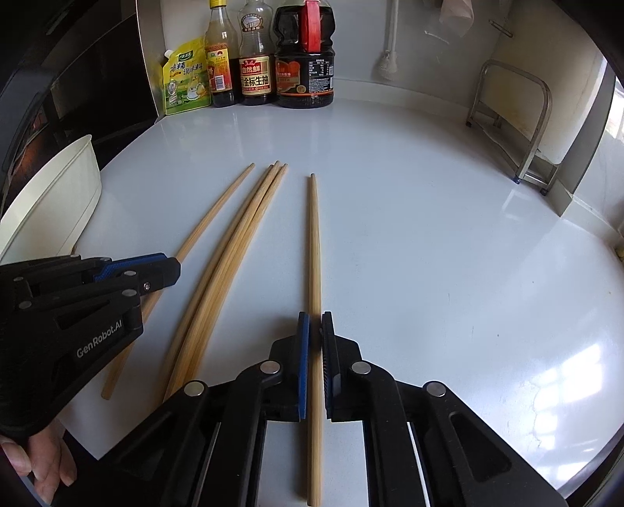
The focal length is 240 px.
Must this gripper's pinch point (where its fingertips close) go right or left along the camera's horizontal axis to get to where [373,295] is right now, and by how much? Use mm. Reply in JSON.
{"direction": "right", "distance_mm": 35}

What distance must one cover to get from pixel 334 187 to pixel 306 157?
60mm

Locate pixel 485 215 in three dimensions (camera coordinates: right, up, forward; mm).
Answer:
(172, 51, 191)

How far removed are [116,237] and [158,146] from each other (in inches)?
8.01

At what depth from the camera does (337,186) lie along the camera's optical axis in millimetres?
204

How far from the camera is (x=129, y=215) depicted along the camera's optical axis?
7.48 inches

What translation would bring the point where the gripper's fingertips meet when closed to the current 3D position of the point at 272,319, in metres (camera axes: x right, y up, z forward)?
(-0.024, 0.006, 0.004)

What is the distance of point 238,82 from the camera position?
0.340 m

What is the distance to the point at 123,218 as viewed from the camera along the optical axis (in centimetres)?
18.8

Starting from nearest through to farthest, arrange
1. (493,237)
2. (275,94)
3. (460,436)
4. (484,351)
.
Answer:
(460,436), (484,351), (493,237), (275,94)

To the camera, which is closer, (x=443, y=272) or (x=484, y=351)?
(x=484, y=351)

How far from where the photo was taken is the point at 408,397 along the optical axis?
0.216ft

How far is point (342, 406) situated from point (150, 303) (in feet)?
0.460

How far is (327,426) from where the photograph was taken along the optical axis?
0.327 ft

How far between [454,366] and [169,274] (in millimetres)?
182

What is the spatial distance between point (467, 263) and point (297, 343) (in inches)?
5.69

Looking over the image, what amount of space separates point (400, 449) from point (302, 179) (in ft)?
0.689

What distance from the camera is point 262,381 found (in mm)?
68

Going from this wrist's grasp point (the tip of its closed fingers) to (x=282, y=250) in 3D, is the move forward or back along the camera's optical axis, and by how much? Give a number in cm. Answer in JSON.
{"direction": "forward", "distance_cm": 3.3}

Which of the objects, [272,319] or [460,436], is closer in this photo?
[460,436]

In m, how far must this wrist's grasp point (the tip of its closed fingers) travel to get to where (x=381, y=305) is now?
0.043

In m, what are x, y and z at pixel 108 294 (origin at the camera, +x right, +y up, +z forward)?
(-0.086, -0.012, 0.073)

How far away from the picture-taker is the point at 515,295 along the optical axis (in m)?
0.139

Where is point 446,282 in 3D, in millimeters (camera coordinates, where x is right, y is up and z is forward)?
(91, -11, 147)

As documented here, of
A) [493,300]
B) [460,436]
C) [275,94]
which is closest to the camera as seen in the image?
[460,436]

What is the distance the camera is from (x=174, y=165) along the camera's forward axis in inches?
9.48

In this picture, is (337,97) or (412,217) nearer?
(412,217)
